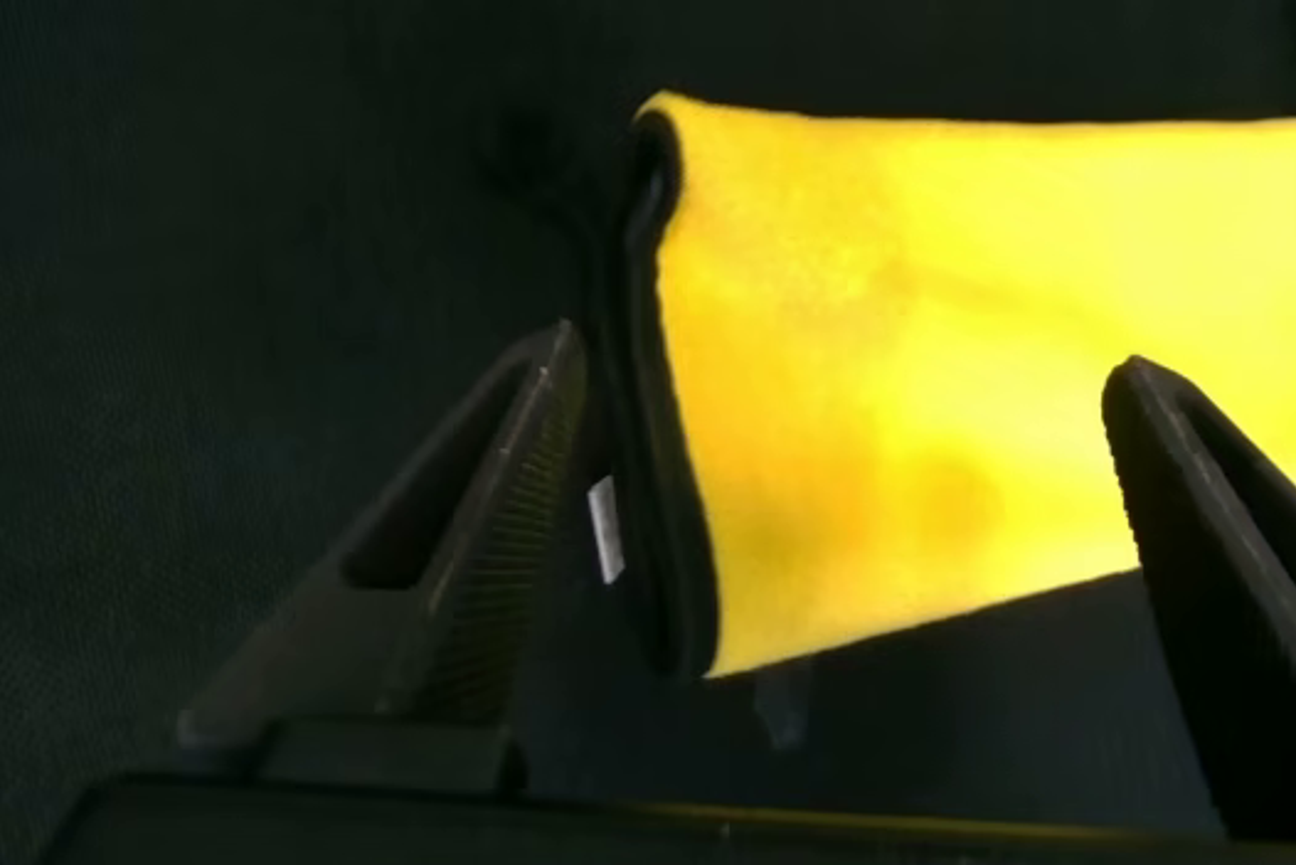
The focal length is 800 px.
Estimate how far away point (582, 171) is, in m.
0.209
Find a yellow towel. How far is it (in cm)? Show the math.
Pixel: (1040, 370)
Edge pixels: (981, 125), (1071, 582)
Apparent size = sqrt((1071 - 981)^2 + (582 - 125)^2) = 466 px
Real size: about 13.5 cm
Depth = focal length * real size / apparent size = 800 * 13.5 / 466 = 23.2 cm
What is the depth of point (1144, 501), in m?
0.110
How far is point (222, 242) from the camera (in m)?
0.179
